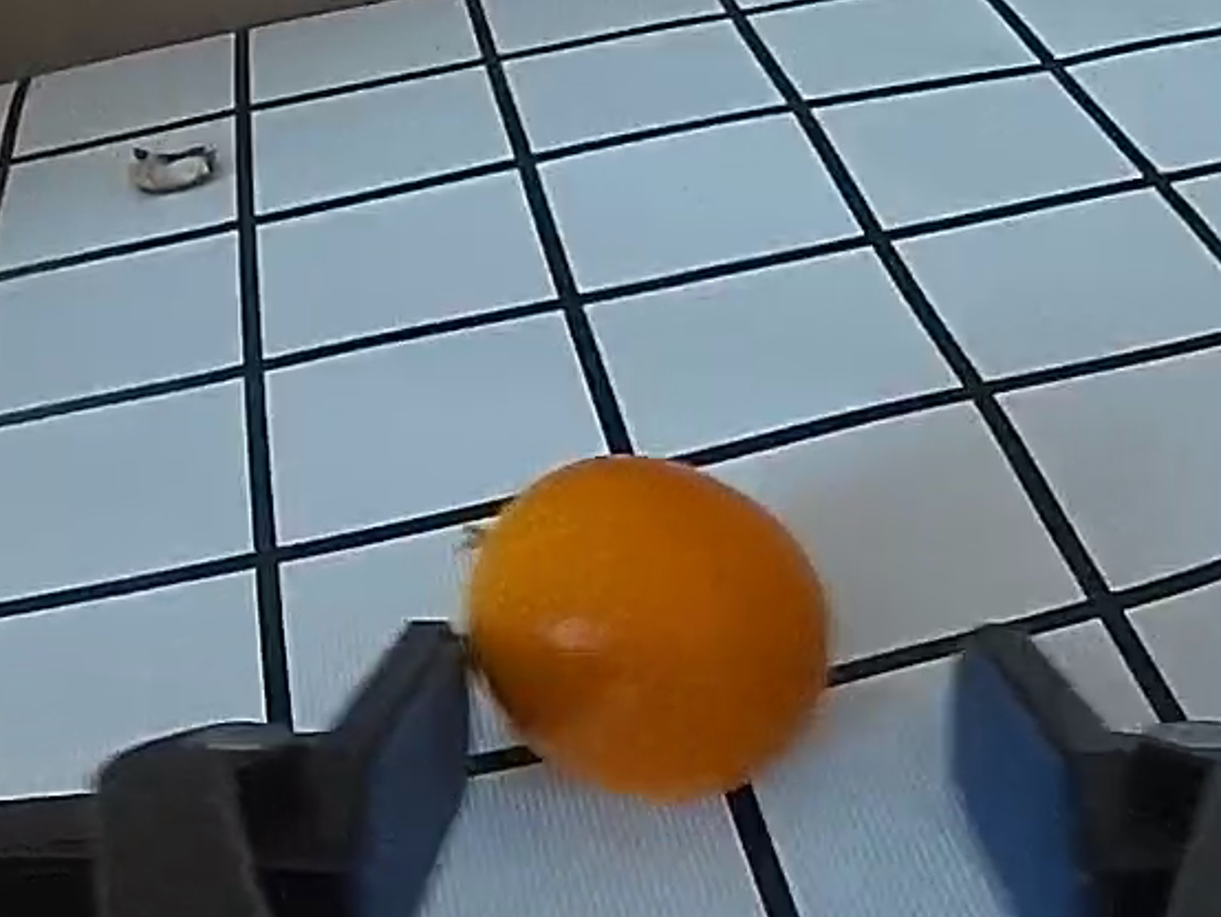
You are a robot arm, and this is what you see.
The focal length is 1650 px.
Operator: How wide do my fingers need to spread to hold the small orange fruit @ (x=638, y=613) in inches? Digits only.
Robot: 1.3
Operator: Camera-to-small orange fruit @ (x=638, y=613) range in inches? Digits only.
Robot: 5.9
